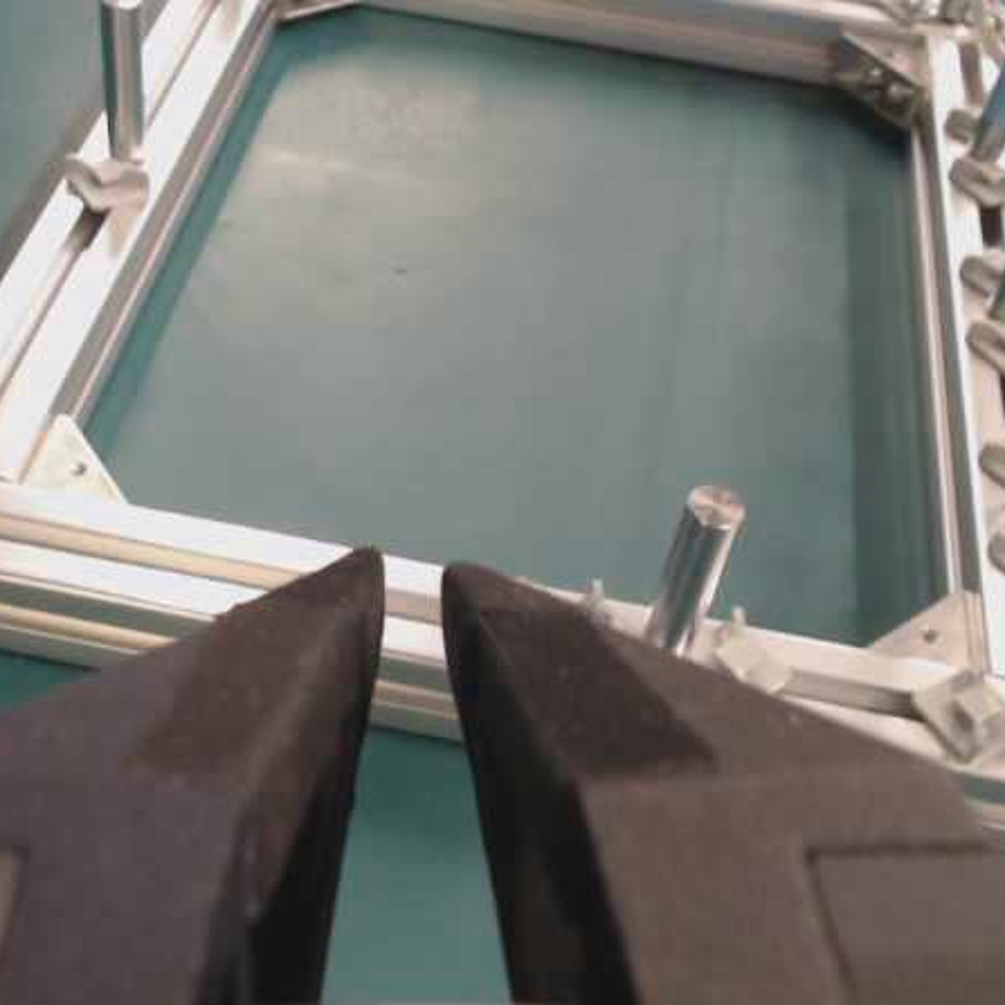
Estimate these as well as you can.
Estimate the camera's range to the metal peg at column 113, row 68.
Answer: It's 41.8 centimeters away.
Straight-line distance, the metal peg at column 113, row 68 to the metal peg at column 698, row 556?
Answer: Best guess: 23.1 centimeters.
